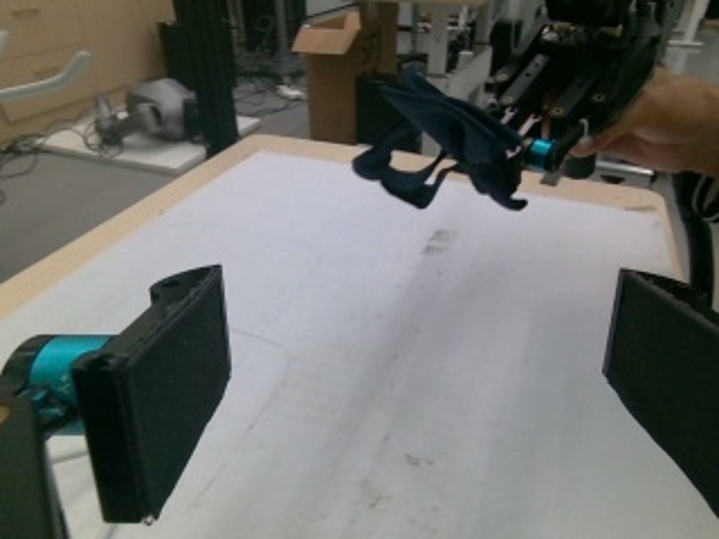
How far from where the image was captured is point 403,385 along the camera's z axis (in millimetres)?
326

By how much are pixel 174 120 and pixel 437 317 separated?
2213 mm

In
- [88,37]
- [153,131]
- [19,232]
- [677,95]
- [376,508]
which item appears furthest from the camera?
[88,37]

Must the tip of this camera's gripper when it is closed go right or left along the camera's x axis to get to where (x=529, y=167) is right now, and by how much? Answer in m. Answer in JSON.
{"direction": "right", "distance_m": 0.075}

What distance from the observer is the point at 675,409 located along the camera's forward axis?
7.9 cm

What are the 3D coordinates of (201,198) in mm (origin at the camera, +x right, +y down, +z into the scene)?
(-178, -80, 550)

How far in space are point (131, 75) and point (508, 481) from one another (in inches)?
131.00

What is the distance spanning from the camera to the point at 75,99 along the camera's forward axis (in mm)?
2641

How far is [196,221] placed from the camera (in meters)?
0.51

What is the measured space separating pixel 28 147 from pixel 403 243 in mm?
2557

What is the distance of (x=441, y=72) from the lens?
6.646 ft

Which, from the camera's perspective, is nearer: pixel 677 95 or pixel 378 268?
pixel 677 95

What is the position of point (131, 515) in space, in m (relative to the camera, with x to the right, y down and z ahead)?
(-0.032, 0.034, 0.068)

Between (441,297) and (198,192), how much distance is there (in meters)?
0.32

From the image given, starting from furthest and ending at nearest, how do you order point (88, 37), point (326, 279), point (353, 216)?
point (88, 37) > point (353, 216) > point (326, 279)

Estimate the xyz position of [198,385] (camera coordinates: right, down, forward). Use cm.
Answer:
(-2.8, 2.0, 8.4)

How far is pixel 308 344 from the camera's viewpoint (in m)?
0.36

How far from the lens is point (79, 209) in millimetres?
1874

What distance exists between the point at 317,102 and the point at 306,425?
7.382ft

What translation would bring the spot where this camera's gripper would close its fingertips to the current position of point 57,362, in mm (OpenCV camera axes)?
(-59, 8, -38)

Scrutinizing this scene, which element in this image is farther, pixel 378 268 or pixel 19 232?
pixel 19 232

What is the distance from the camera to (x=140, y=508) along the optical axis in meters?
0.07

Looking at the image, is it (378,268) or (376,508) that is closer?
(376,508)

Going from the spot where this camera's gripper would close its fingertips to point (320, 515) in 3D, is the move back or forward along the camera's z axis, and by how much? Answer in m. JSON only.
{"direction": "forward", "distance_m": 0.140}

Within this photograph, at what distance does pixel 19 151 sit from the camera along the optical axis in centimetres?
234.0

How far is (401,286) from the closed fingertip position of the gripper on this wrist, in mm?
307

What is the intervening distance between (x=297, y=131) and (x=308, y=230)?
2200 mm
